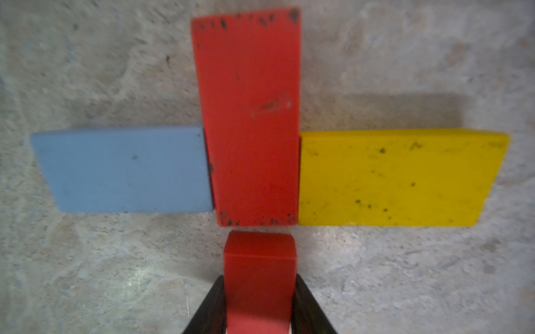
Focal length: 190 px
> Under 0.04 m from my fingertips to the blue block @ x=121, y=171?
nope
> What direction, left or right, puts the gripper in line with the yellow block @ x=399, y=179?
right
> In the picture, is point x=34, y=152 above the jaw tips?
yep
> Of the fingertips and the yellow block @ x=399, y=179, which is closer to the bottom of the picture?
the fingertips
